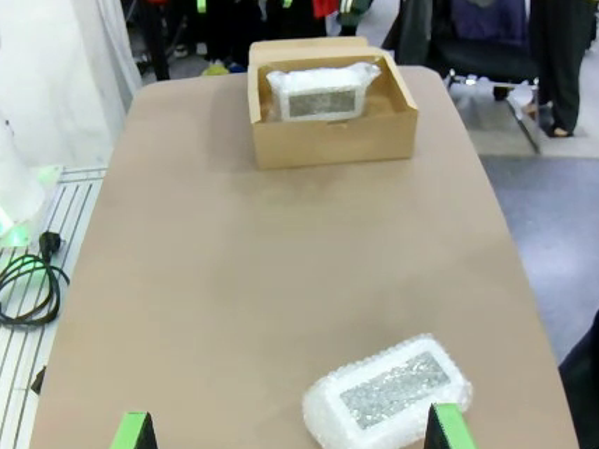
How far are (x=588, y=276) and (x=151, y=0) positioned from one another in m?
1.971

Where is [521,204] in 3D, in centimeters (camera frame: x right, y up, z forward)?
(92.0, 9.6, 199.1)

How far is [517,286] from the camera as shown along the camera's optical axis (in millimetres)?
600

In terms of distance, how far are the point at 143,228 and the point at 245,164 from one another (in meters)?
0.189

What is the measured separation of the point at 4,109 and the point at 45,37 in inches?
15.98

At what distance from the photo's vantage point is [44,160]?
2.102 meters

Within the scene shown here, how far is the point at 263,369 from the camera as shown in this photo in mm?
534

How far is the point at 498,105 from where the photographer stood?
2.515 metres

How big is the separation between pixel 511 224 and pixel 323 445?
170.5cm

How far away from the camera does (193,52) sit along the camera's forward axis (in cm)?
290.0

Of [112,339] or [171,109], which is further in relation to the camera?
[171,109]

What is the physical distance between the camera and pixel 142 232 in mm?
689

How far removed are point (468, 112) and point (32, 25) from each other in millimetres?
2016

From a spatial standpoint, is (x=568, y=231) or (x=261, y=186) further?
(x=568, y=231)

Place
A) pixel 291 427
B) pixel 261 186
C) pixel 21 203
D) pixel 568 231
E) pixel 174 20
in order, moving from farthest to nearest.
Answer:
pixel 174 20 > pixel 568 231 > pixel 21 203 > pixel 261 186 > pixel 291 427

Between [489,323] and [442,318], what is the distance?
56 mm

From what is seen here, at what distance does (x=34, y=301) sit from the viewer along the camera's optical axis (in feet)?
2.535

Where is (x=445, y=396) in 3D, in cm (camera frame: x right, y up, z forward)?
(13.8, -15.8, 44.5)

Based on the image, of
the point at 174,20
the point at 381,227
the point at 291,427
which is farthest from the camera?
the point at 174,20

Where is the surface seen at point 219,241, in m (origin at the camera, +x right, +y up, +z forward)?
(-0.106, -0.022, 0.672)

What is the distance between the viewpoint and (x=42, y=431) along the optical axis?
18.98 inches

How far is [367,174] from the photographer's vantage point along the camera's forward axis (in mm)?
757

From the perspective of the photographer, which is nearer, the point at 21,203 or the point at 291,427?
the point at 291,427
